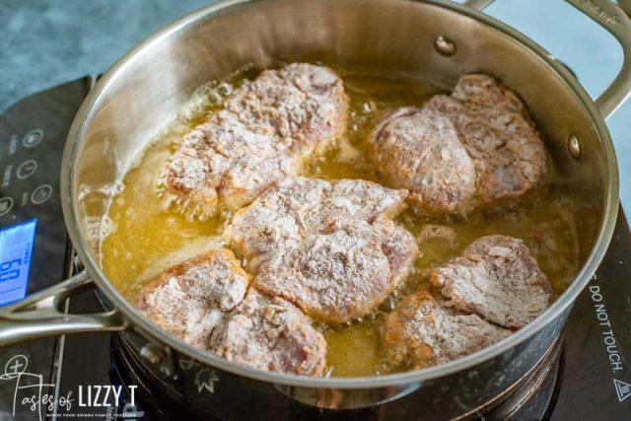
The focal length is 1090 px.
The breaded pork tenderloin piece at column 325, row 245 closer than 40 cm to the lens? no
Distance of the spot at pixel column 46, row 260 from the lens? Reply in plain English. The camera is separated from the spot at pixel column 46, row 260 by 59.8 cm.
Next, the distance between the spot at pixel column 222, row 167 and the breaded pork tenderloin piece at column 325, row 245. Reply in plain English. A string stretched from the spot at pixel column 222, row 167 to the breaded pork tenderloin piece at column 325, row 245 would measure 8.1 cm.
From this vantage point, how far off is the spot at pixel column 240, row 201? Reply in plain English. The picture puts the spot at pixel column 240, row 201 at a depth of 60.4 cm.
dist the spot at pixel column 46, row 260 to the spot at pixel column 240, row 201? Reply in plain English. The estimated distance from the spot at pixel column 240, row 201 to the spot at pixel column 46, row 260 is 11.0 cm.
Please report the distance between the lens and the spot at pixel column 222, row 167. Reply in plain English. The spot at pixel column 222, row 167 has a depth from the camera of 60.7 cm.
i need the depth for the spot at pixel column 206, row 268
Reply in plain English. The spot at pixel column 206, row 268 is at a depth of 55.7 cm.
